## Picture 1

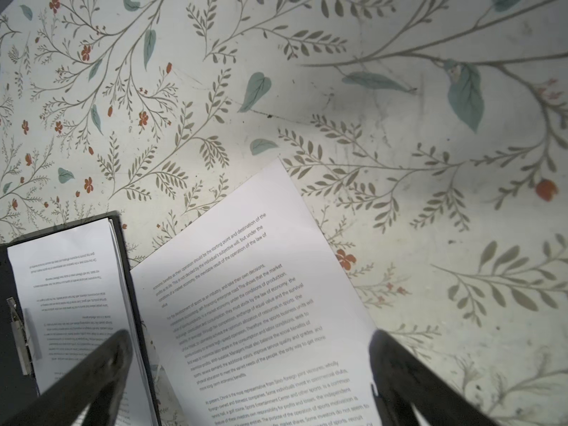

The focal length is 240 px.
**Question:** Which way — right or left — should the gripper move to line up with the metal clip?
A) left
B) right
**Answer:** A

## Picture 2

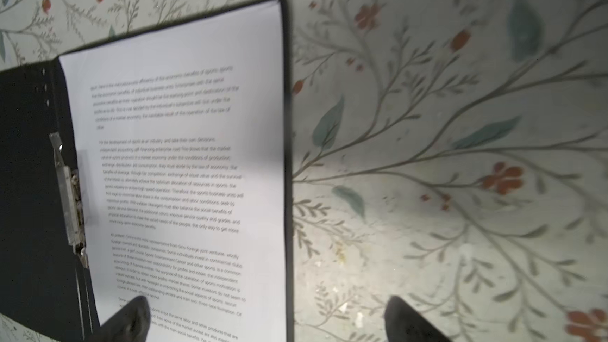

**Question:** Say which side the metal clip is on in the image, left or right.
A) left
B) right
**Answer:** A

